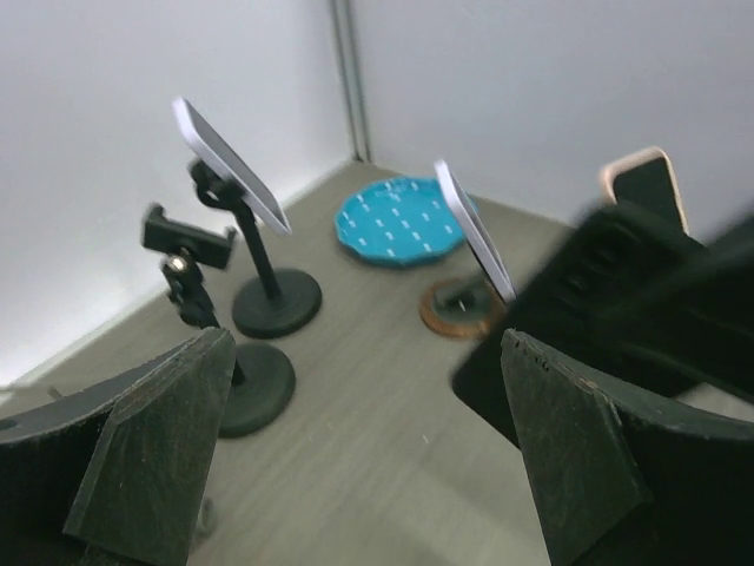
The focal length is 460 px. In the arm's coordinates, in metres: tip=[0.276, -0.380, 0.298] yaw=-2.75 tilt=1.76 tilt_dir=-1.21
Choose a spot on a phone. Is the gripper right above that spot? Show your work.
Phone: pixel (640, 179)
Spot straight below the gripper: below the picture
Offset right in the picture ≈ 0.219 m
Offset up in the picture ≈ 0.253 m
Picture right, in the arm's axes = (cos(yaw), sin(yaw)) = (cos(-2.75), sin(-2.75)) = (-0.924, -0.382)
Picture up, in the arm's axes = (-sin(yaw), cos(yaw)) = (0.382, -0.924)
Move = offset right × picture right + offset up × picture up = 0.219 × (-0.924, -0.382) + 0.253 × (0.382, -0.924) = (-0.106, -0.317) m
New position = tip + move = (0.276, -0.380) + (-0.106, -0.317) = (0.170, -0.697) m
Distance to move = √((-0.106)² + (-0.317)²) = 0.334 m
Lined up (within 0.02 m)? 0.334 ≥ 0.02, so no
